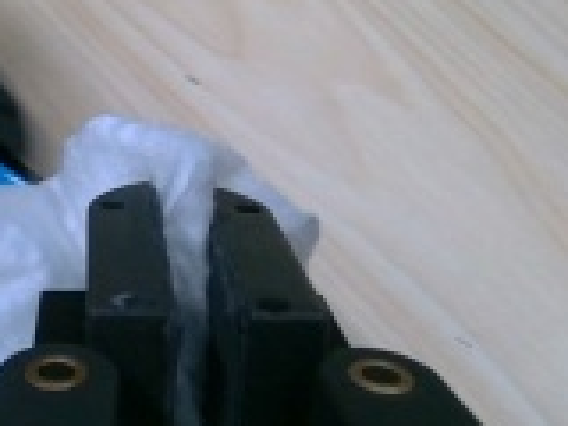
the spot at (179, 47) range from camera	18 centimetres
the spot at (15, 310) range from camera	8 centimetres
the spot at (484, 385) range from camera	15 centimetres
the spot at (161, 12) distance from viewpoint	19 centimetres
